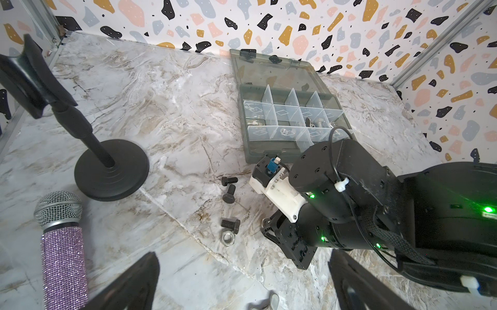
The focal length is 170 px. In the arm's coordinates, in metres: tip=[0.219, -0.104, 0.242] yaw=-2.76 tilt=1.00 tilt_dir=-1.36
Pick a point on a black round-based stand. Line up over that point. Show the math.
Black round-based stand: at (111, 171)
Spot straight below the gripper: (211, 263)
Offset right in the picture ≈ -0.187 m
Offset up in the picture ≈ 0.132 m
Picture right, in the arm's axes = (cos(yaw), sin(yaw)) = (cos(-2.76), sin(-2.76)) = (-0.928, -0.372)
Picture up, in the arm's axes = (-sin(yaw), cos(yaw)) = (0.372, -0.928)
Move = offset right * picture right + offset up * picture up = -0.187 * (-0.928, -0.372) + 0.132 * (0.372, -0.928) = (0.223, -0.053) m
New position = tip + move = (0.219, -0.104) + (0.223, -0.053) = (0.442, -0.157) m
Length of the move = sqrt(0.223^2 + (-0.053)^2) = 0.229 m
Lined up already (within 0.02 m)? 0.229 >= 0.02, so no
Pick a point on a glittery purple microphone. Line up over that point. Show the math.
Glittery purple microphone: at (63, 241)
Spot straight below the gripper: (211, 263)
Offset right in the picture ≈ -0.203 m
Offset up in the picture ≈ 0.025 m
Picture right, in the arm's axes = (cos(yaw), sin(yaw)) = (cos(-2.76), sin(-2.76)) = (-0.928, -0.372)
Picture up, in the arm's axes = (-sin(yaw), cos(yaw)) = (0.372, -0.928)
Move = offset right * picture right + offset up * picture up = -0.203 * (-0.928, -0.372) + 0.025 * (0.372, -0.928) = (0.198, 0.052) m
New position = tip + move = (0.219, -0.104) + (0.198, 0.052) = (0.417, -0.052) m
Length of the move = sqrt(0.198^2 + 0.052^2) = 0.205 m
Lined up already (within 0.02 m)? 0.205 >= 0.02, so no
